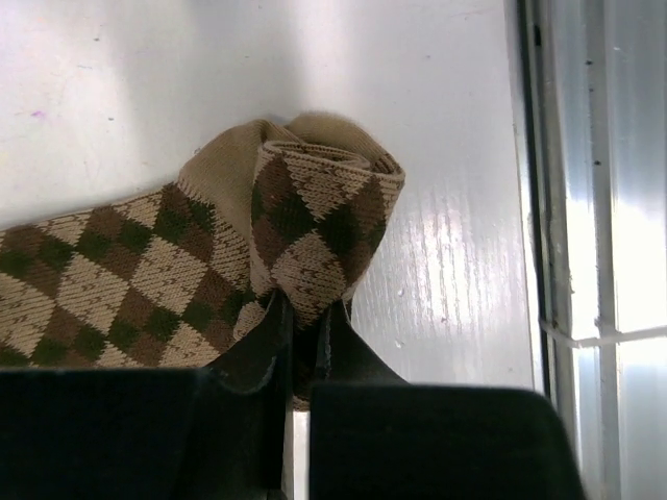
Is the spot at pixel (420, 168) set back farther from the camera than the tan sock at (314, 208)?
Yep.
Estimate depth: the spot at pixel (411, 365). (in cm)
Approximately 17 cm.
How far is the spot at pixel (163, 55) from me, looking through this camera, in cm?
Approximately 15 cm.
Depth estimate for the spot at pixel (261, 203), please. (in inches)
Approximately 5 in.
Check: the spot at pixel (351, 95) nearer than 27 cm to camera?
Yep.
